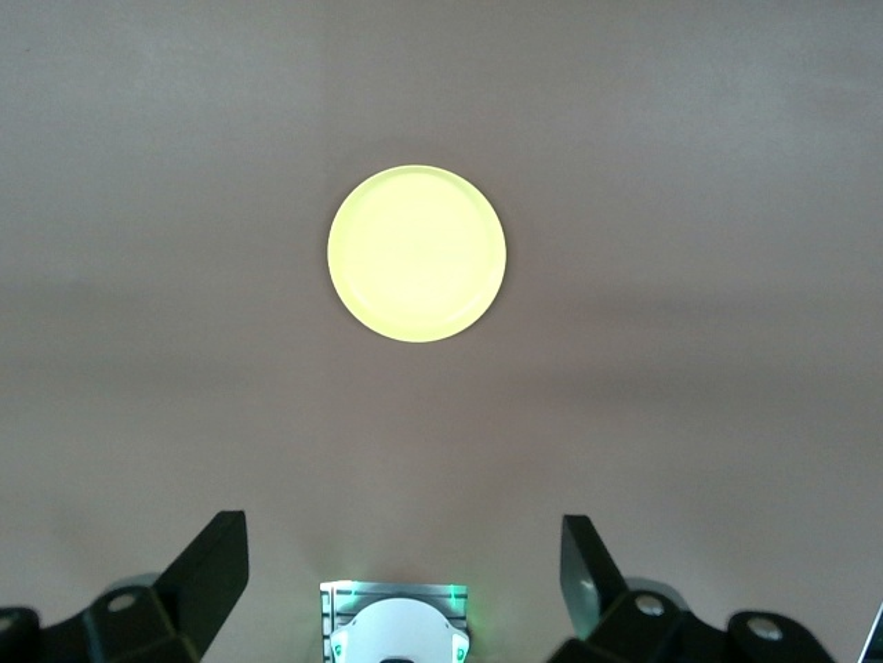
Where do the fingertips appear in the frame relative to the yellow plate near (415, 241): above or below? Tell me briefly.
The fingertips appear below the yellow plate near (415, 241) in the frame.
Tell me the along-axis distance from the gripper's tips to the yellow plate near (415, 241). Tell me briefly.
Estimated 41.4 cm.
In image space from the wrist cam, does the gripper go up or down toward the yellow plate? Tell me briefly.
Up, in the camera frame.
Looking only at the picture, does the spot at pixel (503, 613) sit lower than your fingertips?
Yes.
